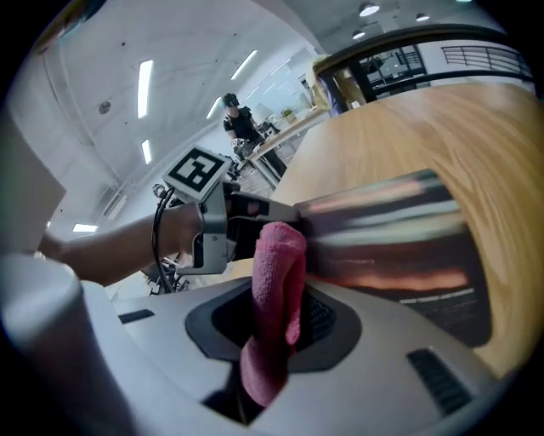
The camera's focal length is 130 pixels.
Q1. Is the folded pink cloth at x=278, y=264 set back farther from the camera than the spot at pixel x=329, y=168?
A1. No

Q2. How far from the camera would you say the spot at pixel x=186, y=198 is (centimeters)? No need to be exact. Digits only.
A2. 14

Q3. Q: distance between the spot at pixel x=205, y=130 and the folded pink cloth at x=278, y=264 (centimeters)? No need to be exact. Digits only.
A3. 648

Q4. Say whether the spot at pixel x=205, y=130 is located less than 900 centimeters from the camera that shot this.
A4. Yes

